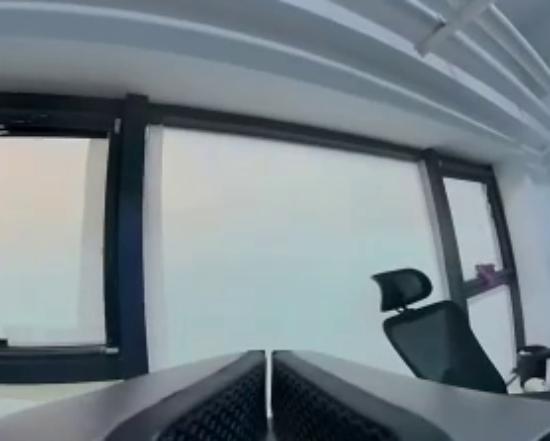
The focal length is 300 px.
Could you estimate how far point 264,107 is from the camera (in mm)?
1124

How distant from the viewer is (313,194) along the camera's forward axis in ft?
4.26

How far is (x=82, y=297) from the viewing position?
0.82 m

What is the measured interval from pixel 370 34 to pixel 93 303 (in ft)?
4.60

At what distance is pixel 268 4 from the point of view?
34.53 inches

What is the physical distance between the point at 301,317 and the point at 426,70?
50.40 inches

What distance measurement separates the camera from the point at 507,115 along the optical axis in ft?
5.78

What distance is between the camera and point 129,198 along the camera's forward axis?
86.0 cm

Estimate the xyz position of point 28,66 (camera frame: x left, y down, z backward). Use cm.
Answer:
(73.7, -45.9, -66.9)

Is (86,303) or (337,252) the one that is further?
(337,252)

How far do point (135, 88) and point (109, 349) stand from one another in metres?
0.84

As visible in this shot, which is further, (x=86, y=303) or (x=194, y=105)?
(x=194, y=105)

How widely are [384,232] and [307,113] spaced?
0.70 metres

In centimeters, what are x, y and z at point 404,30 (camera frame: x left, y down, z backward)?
(-51.3, -73.5, -99.5)

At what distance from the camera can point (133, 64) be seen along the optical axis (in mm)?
778

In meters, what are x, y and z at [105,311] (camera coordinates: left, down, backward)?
(0.498, 0.276, -0.796)

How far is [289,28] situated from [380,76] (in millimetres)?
474

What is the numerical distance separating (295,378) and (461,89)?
1892mm

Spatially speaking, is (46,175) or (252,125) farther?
(252,125)

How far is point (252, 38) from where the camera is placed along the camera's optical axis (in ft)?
3.01

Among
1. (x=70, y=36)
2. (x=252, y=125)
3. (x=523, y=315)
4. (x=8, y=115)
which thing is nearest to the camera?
(x=70, y=36)

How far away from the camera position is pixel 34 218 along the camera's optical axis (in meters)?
0.79

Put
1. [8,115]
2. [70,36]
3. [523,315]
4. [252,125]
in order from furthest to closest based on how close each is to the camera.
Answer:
[523,315] → [252,125] → [8,115] → [70,36]
